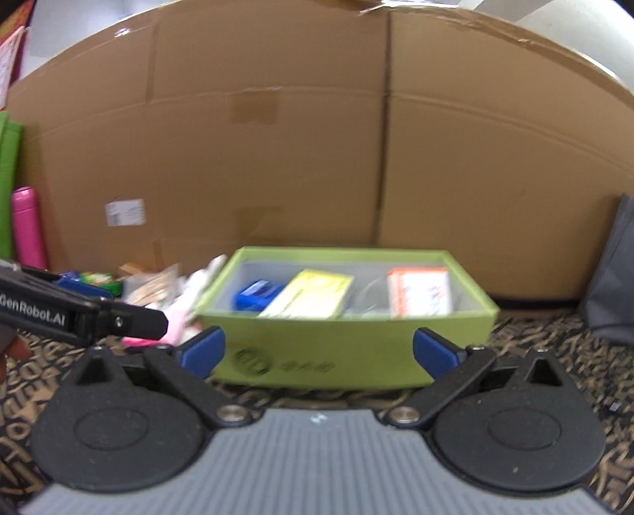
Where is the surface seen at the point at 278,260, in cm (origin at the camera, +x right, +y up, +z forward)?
(-5.9, 1.3, 39.9)

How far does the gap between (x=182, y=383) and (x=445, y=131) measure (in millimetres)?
420

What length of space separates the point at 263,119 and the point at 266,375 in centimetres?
32.2

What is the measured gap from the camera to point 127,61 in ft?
1.049

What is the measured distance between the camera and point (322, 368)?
279mm

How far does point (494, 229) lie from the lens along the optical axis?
1.319 feet

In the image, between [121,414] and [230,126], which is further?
[230,126]

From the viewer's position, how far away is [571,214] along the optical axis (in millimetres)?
379

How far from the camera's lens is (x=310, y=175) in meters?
0.390

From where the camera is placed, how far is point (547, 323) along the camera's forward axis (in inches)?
15.74

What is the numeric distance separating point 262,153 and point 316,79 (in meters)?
0.129

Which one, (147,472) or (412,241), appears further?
(412,241)

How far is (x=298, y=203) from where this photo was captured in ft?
1.326

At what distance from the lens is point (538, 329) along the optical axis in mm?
386

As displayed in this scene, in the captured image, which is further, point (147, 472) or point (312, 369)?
point (312, 369)

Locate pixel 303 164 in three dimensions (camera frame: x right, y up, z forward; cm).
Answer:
(-2.6, 14.3, 38.4)

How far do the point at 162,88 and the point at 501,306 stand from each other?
0.653 meters

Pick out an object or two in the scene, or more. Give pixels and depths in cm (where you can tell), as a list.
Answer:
- green box [348,349]: 27.1 cm
- yellow packet [312,293]
- patterned carpet [582,362]
- orange-white carton [420,291]
